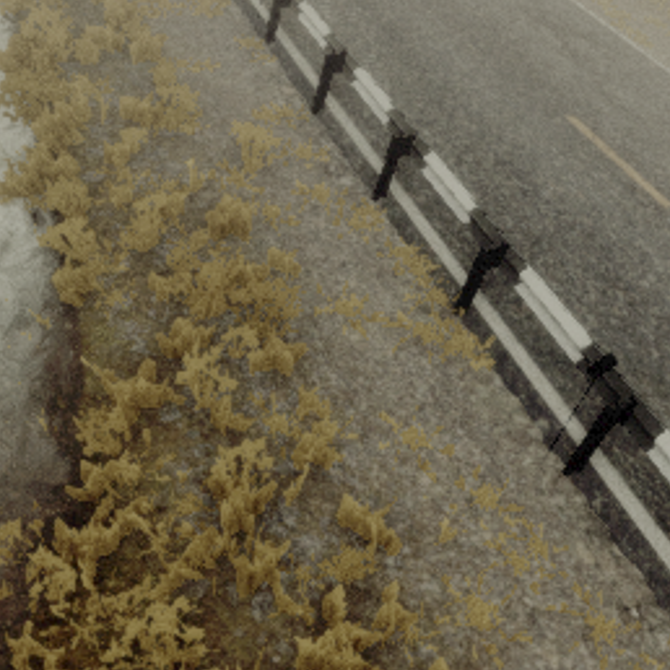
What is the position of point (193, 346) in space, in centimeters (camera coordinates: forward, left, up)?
(672, 117, -6)

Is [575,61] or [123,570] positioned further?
[575,61]

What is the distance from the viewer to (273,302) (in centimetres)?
762

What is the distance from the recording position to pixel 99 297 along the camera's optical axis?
26.0 ft

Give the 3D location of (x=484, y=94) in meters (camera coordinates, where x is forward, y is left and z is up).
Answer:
(12.22, -2.20, 3.63)

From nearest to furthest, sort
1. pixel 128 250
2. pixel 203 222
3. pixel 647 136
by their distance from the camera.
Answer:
pixel 128 250 → pixel 203 222 → pixel 647 136

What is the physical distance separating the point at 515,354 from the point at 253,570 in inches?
145

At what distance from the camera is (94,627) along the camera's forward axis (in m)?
5.71

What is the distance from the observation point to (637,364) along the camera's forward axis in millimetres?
8585

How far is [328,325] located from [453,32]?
7.72m

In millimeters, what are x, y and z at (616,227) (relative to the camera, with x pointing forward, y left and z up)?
(10335, -3419, 1378)

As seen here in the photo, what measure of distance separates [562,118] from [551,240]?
3263mm

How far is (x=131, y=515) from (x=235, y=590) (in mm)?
916

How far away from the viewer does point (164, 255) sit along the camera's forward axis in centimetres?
838

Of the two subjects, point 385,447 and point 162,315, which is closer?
point 385,447

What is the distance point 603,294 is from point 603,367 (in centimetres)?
275

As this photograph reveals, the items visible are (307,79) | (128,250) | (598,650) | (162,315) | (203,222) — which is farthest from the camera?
(307,79)

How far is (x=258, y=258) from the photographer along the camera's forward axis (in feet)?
28.5

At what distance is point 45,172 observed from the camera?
29.7ft

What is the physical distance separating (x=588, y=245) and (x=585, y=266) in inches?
16.7

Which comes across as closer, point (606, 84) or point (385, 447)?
point (385, 447)

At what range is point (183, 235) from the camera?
8.67 meters

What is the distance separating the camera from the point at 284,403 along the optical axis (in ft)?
24.2
